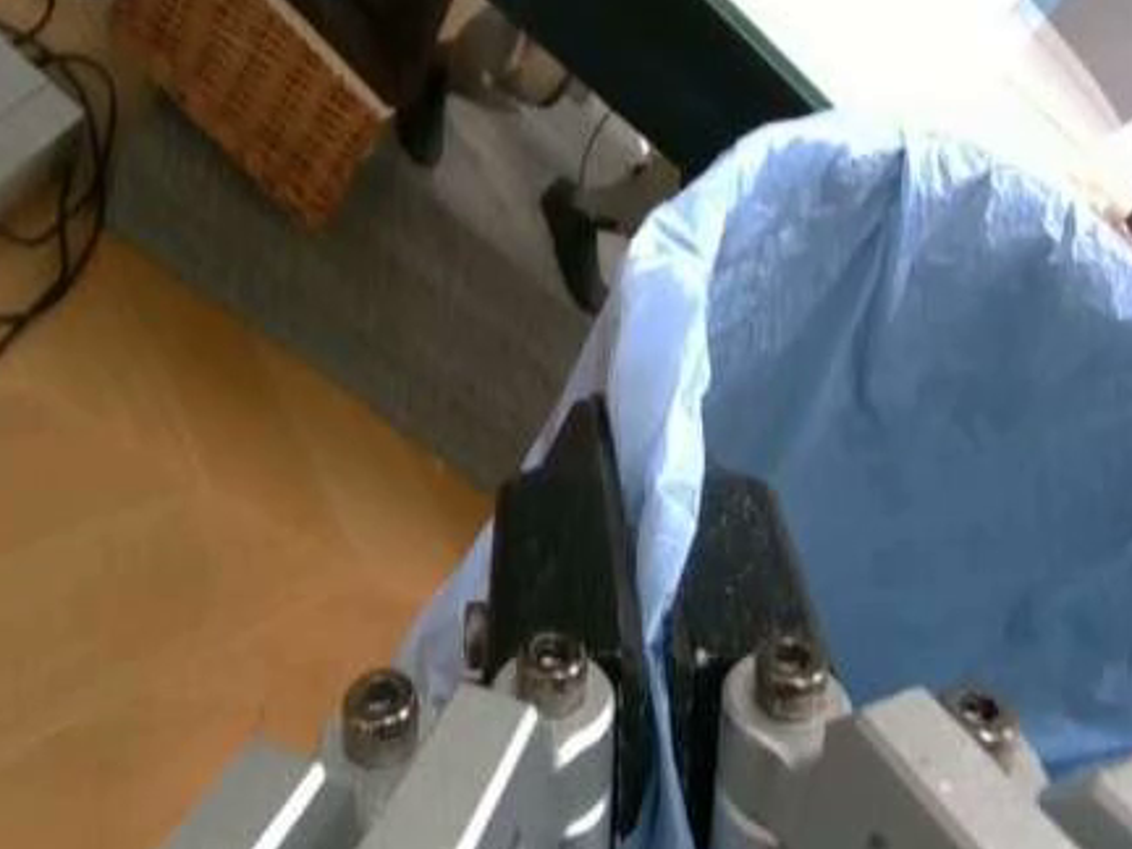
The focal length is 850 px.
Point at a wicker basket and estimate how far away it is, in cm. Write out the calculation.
Location: (224, 43)
Endpoints: (179, 102), (285, 0)
Span in the image = sqrt((285 - 179)^2 + (102 - 0)^2) = 147 px
Actual span: about 16.9 cm
Depth = focal length * actual span / span in the image = 850 * 16.9 / 147 = 97.7 cm
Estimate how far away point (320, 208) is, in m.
1.024
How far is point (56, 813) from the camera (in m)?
0.709
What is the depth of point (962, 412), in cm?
19.2
